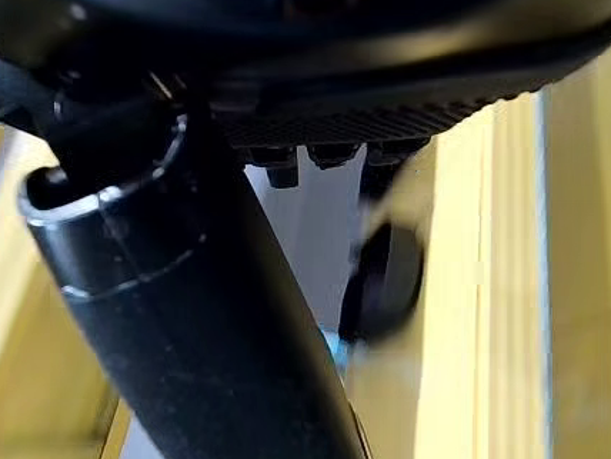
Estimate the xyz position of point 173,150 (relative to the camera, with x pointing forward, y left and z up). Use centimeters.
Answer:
(5.7, 1.8, 1.0)

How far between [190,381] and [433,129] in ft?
0.204

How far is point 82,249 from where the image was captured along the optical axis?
0.056m

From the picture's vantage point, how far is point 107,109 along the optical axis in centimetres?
5.5

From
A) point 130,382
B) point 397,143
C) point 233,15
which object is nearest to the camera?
point 233,15

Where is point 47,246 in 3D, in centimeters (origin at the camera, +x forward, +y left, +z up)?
(5.7, 3.5, -0.2)

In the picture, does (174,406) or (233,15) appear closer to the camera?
(233,15)

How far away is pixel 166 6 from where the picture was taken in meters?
0.047

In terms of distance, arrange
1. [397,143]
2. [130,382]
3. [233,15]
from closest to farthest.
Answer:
[233,15] < [130,382] < [397,143]

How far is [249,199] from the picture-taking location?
66 mm

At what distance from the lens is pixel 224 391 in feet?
0.225

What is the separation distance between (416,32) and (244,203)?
0.103ft

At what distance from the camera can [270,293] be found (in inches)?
2.65

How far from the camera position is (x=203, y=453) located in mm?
74

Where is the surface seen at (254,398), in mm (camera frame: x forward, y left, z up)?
(70, 9, -28)

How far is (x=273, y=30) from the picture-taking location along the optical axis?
0.165 feet

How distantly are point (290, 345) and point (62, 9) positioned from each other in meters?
0.055

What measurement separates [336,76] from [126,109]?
1.10 inches

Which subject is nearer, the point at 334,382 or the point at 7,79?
the point at 7,79

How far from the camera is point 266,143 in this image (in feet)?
0.264

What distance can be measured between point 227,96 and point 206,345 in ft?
0.120

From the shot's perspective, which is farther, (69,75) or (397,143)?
(397,143)

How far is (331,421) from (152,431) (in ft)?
0.109
